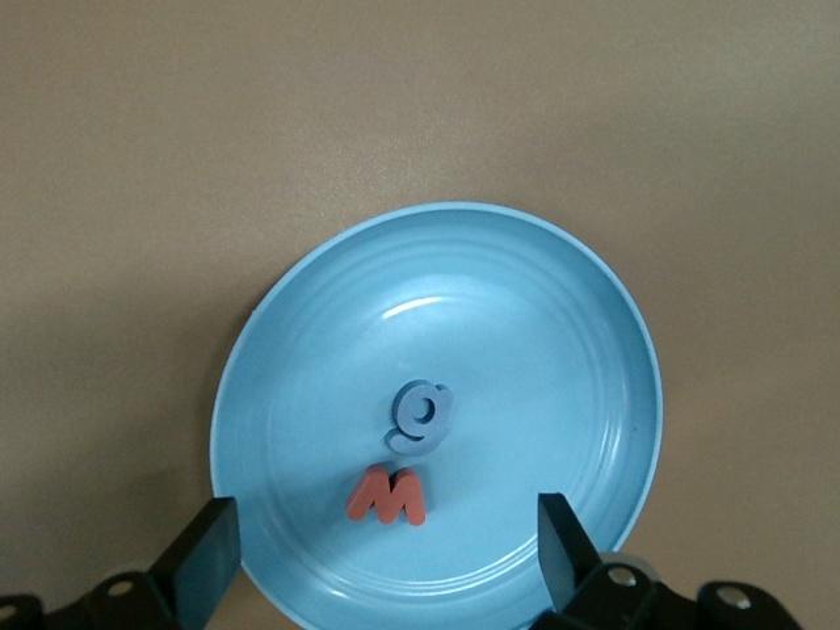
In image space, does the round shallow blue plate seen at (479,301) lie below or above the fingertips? above
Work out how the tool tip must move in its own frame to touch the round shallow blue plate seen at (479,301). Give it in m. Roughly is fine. 0.04 to the right / 0.06 up / 0.07 forward
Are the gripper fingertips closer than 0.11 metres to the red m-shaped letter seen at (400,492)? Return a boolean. true
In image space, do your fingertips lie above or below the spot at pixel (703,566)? above
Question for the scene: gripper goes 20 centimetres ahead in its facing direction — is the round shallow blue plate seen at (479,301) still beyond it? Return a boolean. false
